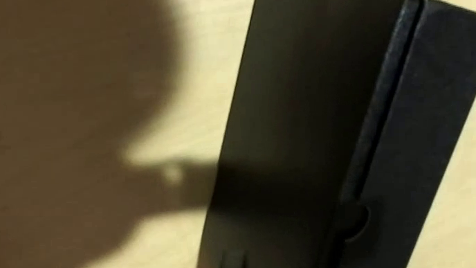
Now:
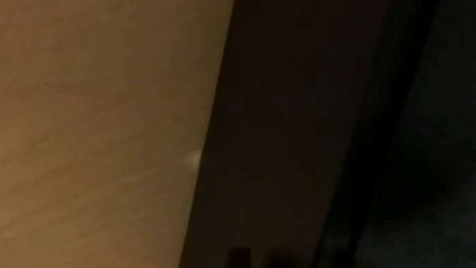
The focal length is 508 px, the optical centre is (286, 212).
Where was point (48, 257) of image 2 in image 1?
[112, 211]
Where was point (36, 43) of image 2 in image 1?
[113, 51]
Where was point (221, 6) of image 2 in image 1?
[242, 20]
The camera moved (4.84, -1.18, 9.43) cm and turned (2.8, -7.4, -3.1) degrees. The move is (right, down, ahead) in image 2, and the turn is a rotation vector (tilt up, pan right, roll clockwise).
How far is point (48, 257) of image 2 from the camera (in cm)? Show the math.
Match in image 1: (112, 211)
Lens distortion: small
Corrected for the turn = (112, 211) rotated by (-2.8, 7.4, 3.1) degrees = (182, 228)
Disparity in x = 182 - 48 = 134 px
Pixels from centre = 182 - 286 = -104 px
Depth = (focal length * move right - pixels from centre * move ahead) / disparity = (508 * 4.84 - (-104) * 9.43) / 134 = (2458.72 - (-980.72)) / 134 = 3439.44 / 134 = 25.7 cm
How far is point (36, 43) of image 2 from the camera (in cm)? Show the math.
Match in image 1: (113, 51)
Lens distortion: small
Corrected for the turn = (113, 51) rotated by (-2.8, 7.4, 3.1) degrees = (193, 76)
Disparity in x = 193 - 36 = 157 px
Pixels from centre = 193 - 286 = -93 px
Depth = (focal length * move right - pixels from centre * move ahead) / disparity = (508 * 4.84 - (-93) * 9.43) / 157 = (2458.72 - (-876.99)) / 157 = 3335.71 / 157 = 21.2 cm
